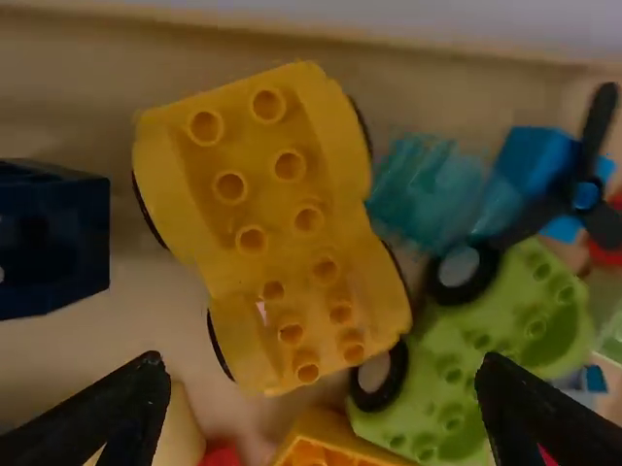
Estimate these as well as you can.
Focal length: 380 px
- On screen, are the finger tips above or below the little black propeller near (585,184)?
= below
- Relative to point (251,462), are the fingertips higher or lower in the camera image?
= higher
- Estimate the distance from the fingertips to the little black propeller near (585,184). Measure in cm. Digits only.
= 10.5
